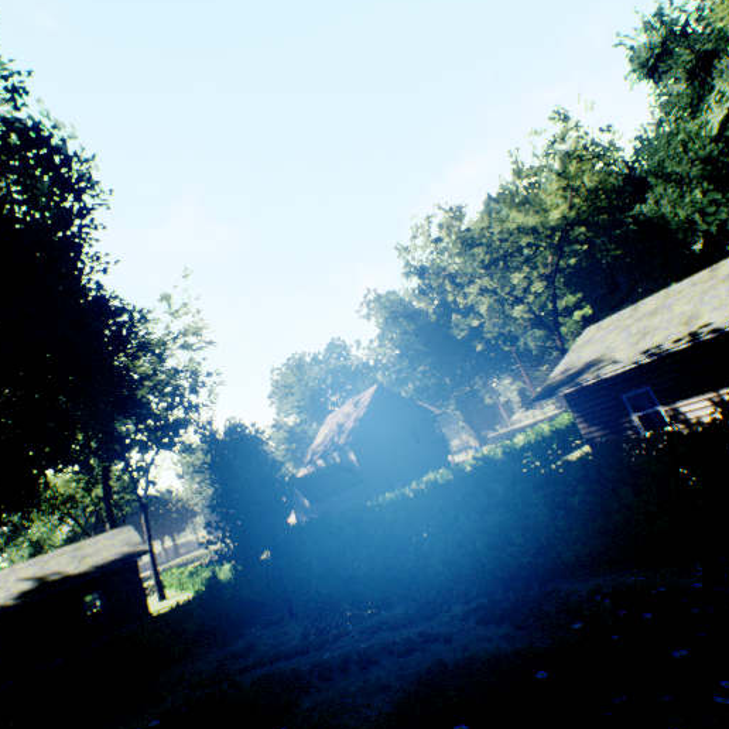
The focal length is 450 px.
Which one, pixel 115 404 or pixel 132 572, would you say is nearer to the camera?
pixel 115 404

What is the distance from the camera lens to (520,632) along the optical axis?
4503 millimetres

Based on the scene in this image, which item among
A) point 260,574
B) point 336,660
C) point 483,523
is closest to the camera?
point 336,660

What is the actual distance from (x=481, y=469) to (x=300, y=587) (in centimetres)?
1615

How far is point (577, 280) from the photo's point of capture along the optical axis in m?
67.3

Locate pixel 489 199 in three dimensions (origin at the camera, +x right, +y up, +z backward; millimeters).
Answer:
(18740, 24922, -69808)

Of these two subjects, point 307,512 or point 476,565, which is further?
point 307,512

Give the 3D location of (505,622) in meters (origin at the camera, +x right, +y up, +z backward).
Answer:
(1.62, -3.00, -5.35)

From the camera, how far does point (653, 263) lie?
73593mm

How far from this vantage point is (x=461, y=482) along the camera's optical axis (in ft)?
95.8

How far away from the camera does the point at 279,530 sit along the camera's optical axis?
18154 mm

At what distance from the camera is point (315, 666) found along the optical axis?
5.88 m

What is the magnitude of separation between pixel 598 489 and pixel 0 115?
75.4 ft

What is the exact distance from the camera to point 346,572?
602 inches

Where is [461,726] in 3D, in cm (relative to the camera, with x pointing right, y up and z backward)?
(48, -183, -231)

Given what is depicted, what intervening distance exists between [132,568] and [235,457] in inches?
509

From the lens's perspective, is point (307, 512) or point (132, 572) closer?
point (132, 572)

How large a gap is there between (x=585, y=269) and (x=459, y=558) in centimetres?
6281

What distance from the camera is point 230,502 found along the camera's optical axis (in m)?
17.9

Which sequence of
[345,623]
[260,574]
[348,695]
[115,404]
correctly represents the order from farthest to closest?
[115,404], [260,574], [345,623], [348,695]

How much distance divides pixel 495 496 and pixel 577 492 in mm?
1929

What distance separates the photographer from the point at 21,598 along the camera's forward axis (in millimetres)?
22419

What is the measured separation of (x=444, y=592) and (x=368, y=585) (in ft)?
15.8
